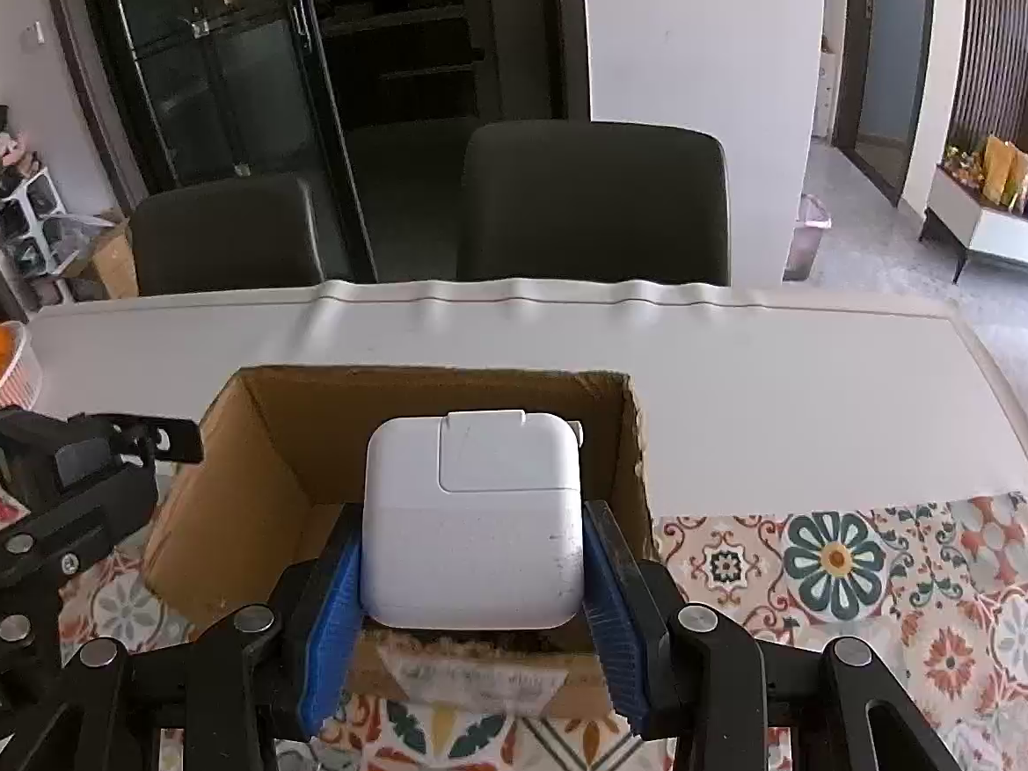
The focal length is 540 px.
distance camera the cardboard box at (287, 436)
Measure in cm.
I'd estimate 34.6cm.
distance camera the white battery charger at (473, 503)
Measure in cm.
I'd estimate 10.2cm.
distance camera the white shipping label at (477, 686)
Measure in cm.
I'd estimate 21.1cm.
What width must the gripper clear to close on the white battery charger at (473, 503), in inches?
Around 1.6in, I'd say.
